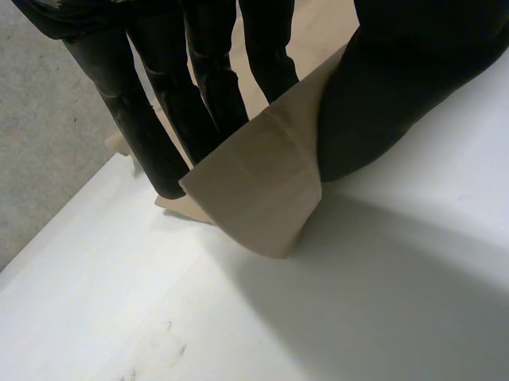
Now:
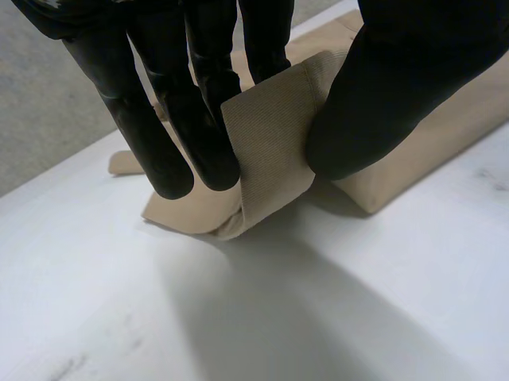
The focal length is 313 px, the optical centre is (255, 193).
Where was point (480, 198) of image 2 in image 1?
out of view
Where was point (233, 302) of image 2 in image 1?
[274, 283]
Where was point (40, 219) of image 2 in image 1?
[73, 245]
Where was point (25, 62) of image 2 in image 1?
[24, 98]
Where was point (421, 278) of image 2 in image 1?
[492, 207]
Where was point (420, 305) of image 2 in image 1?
[499, 240]
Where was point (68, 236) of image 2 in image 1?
[100, 254]
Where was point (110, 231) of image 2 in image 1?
[137, 240]
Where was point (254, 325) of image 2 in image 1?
[302, 305]
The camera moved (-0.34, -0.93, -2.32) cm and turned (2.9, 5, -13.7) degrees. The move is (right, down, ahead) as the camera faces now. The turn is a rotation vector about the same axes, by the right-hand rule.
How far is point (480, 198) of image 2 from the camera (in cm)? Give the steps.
Same point in image 1: out of view, so can't triangulate
Depth by eye ≈ 17.8 cm
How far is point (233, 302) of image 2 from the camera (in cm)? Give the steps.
Same point in image 1: (274, 283)
Lens distortion: small
Without the rotation = (274, 283) rotated by (-2.9, -5, 13.7) degrees = (223, 299)
Shift in x = 223 - 233 = -10 px
Pixels from centre = 223 - 255 = -32 px
Depth = (focal length * move right - pixels from centre * move ahead) / shift = (313 * (-0.34) - (-32) * (-2.32)) / (-10) = (-106.42 - 74.24) / (-10) = -180.66 / (-10) = 18.1 cm
